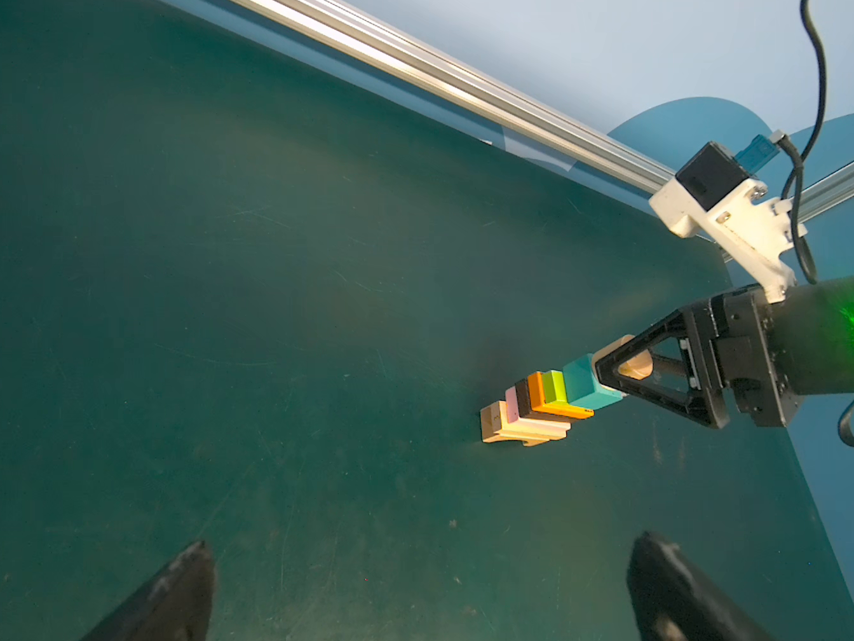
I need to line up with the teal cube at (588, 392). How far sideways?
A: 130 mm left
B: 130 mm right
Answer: B
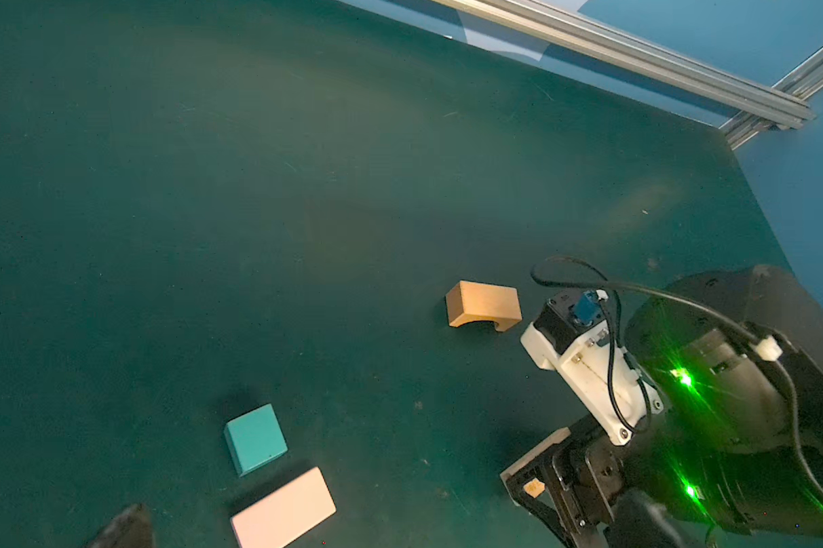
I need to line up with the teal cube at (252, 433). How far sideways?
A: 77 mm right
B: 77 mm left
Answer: B
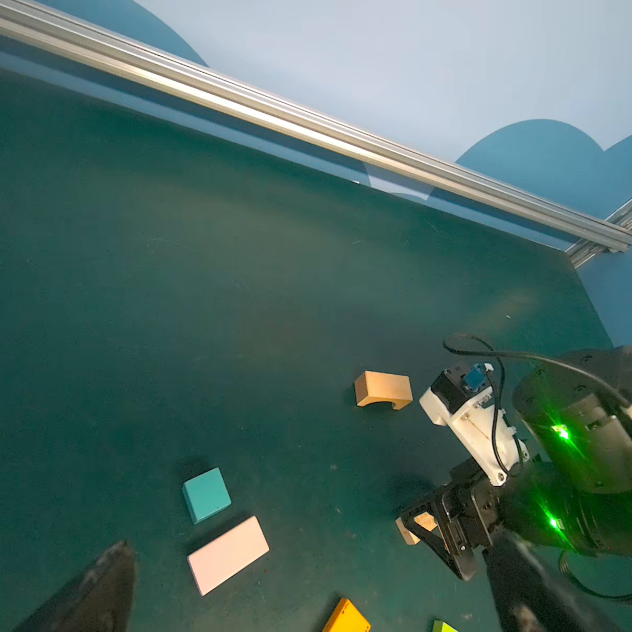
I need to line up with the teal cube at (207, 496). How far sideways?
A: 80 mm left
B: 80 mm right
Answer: A
